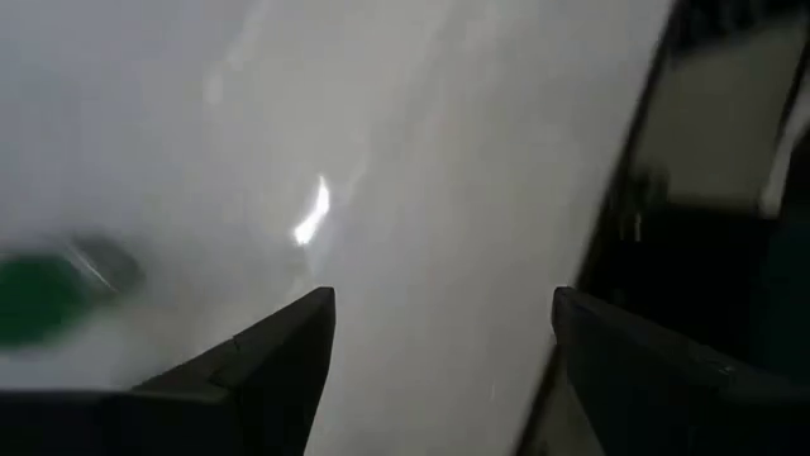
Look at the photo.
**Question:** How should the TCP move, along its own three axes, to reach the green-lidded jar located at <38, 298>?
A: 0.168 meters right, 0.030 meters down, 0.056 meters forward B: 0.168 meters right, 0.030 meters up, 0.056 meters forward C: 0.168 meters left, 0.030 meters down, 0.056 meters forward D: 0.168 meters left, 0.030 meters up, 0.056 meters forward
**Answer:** C

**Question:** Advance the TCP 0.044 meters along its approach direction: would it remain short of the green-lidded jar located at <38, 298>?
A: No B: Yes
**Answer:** B

